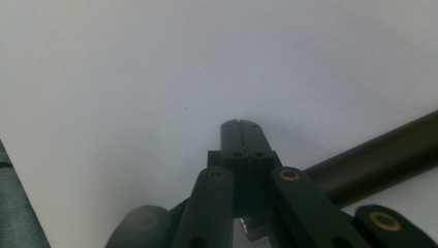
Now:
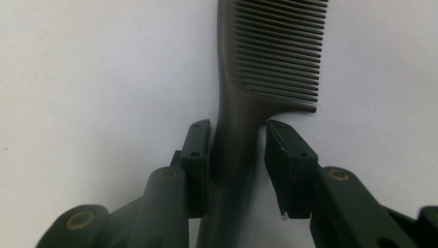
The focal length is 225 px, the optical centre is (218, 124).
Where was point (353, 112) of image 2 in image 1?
out of view
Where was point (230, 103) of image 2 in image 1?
out of view
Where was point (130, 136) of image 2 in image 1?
[313, 116]
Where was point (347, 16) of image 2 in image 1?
out of view
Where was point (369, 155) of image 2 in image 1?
out of view
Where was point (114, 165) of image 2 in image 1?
[290, 142]
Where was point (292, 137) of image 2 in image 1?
on the gripper
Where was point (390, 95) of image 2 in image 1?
out of view
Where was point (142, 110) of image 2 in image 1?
[330, 93]
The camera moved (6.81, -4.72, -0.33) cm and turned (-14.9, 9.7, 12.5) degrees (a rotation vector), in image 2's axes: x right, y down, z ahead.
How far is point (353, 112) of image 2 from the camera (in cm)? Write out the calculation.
In image 1: out of view, so can't triangulate
Depth ≈ 10.7 cm
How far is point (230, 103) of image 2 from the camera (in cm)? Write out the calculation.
In image 1: out of view, so can't triangulate
Depth ≈ 9.0 cm
